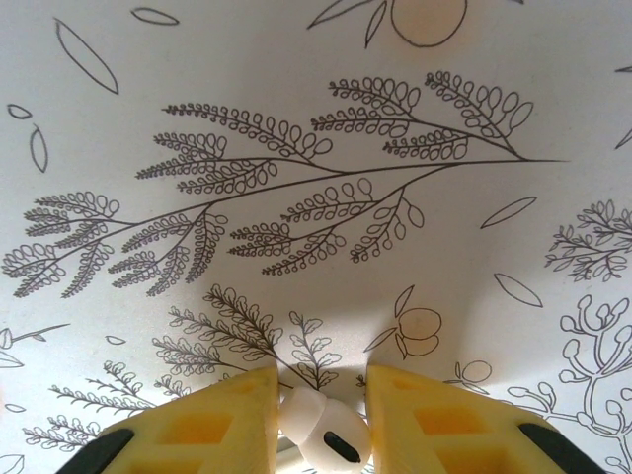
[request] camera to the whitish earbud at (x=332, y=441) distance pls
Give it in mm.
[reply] 84
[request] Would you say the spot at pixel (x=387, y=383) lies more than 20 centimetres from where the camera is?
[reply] Nope
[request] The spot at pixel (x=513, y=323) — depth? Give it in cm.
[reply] 8.4
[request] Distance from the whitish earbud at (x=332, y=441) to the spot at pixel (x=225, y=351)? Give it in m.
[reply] 0.031
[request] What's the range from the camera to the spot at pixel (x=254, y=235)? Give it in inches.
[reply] 3.0
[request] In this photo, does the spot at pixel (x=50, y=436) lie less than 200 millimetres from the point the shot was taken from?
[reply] Yep
